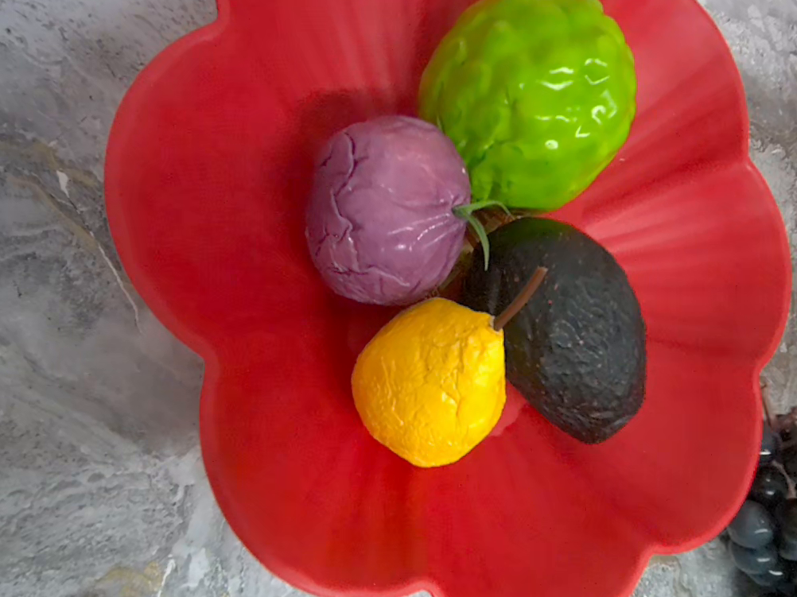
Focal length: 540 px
If a vertical line swept across the image from left to right, which would it hit last: the dark avocado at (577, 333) or the yellow fruit at (429, 373)? the dark avocado
Which way should the wrist shift in the image, left or right, to go from hovering above the purple fruit at (386, 214) to hovering above the dark avocado? right
After turning this image a quarter turn clockwise, is the purple fruit at (386, 214) below or above the bumpy green ball? above
Which is safer from a crop that removes the top part of the photo, the purple fruit at (386, 214) or the dark avocado? the dark avocado
Suppose the image is cut in two down the middle and only the left piece is saved. Is the bumpy green ball in the saved piece? no
